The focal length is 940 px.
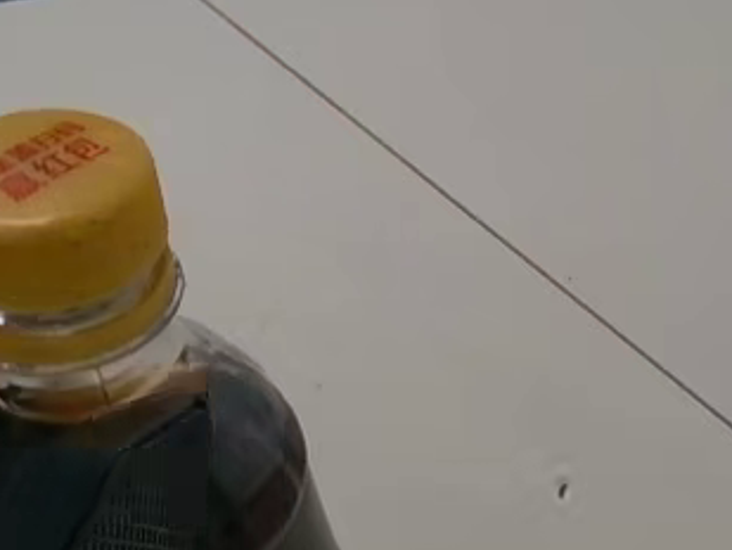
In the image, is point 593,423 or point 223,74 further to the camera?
point 223,74

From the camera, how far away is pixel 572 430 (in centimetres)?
29.2

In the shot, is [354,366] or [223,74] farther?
[223,74]

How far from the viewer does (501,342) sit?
32.8 cm

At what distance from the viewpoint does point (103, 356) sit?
125mm

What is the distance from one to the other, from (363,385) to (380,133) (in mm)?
178

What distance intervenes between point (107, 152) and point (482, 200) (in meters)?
0.294

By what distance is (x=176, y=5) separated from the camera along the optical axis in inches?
22.78

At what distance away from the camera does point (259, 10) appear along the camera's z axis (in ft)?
1.889

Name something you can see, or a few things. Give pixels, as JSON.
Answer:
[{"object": "capped bottle", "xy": [264, 529]}]

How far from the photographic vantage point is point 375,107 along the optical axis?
47.4 cm

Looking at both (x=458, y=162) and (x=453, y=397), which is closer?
(x=453, y=397)

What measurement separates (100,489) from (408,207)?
1.085ft

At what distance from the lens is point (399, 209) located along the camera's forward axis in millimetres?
397

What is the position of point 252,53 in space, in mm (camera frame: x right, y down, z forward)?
(-62, -122, 524)

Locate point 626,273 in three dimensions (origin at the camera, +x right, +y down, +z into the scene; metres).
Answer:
(0.103, 0.000, 0.362)

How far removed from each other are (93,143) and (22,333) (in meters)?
0.026

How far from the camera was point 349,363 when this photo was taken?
316 mm
